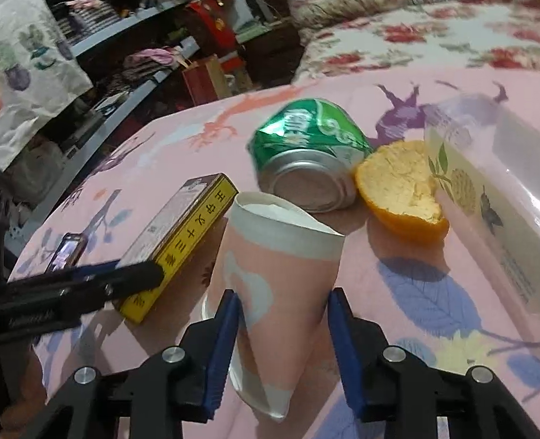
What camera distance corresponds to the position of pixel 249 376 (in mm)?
116

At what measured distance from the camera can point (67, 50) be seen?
0.777m

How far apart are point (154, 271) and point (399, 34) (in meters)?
0.908

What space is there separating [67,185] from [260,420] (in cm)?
104.1

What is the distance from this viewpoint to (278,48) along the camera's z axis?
1657 millimetres

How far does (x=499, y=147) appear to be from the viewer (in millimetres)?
194

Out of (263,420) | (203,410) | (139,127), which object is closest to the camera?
(203,410)

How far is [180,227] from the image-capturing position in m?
0.193

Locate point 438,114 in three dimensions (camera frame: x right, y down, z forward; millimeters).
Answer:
(170, -109, 258)

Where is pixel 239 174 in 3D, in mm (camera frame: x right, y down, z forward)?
(-33, -48, 314)

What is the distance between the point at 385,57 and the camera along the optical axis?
0.595m

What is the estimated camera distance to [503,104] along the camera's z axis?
0.766ft

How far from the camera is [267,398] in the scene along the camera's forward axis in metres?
0.112

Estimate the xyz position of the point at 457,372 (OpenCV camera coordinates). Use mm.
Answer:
(91, 74, 111)

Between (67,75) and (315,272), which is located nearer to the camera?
(315,272)

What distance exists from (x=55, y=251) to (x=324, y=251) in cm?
43.5

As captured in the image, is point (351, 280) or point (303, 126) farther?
point (303, 126)

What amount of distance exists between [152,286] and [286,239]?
0.107 meters

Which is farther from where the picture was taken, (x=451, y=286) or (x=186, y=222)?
(x=186, y=222)

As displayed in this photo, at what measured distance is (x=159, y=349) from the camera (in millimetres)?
194

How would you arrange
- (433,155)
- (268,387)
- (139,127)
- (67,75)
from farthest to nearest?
1. (139,127)
2. (67,75)
3. (433,155)
4. (268,387)

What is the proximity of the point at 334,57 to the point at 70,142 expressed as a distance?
0.960 m

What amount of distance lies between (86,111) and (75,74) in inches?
10.89
